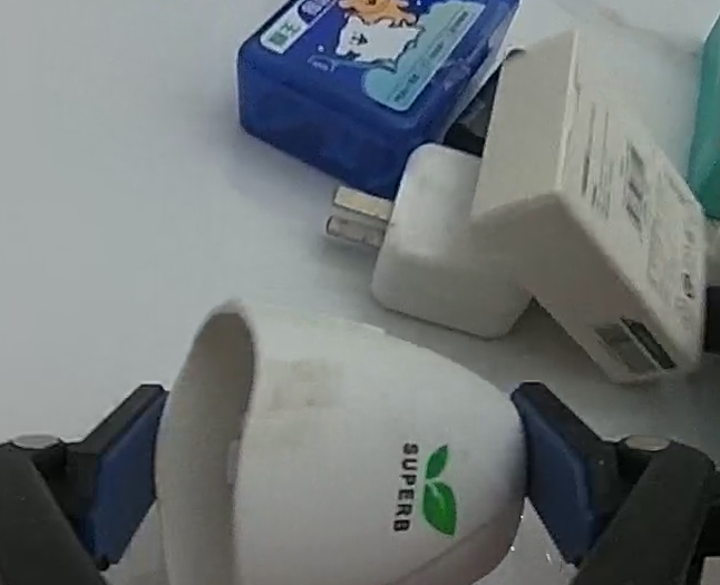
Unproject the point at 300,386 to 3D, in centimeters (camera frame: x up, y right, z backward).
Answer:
(-1.3, -0.8, -11.5)

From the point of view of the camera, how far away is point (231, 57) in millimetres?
267

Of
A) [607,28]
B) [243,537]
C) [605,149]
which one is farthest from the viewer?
[607,28]

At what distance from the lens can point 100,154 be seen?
0.784 feet

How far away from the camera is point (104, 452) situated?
0.112 m

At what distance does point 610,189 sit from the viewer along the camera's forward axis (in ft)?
0.623

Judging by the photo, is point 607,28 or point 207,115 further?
point 607,28

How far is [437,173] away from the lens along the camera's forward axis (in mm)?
216

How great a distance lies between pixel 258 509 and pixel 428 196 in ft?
0.393

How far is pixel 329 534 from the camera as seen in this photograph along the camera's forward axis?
11.4 centimetres

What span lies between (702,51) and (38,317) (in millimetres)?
263

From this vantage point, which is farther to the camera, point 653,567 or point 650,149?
point 650,149

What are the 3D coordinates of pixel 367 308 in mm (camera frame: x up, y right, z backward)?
(-4, 2, -226)

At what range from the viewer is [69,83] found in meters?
0.251

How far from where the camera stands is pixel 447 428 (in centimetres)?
12.6

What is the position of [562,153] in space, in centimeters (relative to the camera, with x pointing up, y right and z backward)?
(3.0, 4.5, -17.9)

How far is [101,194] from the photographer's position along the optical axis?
0.759 ft

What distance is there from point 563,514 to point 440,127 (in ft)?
0.472

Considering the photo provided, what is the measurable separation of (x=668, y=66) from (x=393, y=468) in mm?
243

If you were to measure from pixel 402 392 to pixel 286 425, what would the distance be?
0.067 feet

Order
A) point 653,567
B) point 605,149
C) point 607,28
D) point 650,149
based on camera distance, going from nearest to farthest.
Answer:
point 653,567, point 605,149, point 650,149, point 607,28

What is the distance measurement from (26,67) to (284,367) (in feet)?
0.622

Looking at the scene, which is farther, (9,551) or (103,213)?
(103,213)
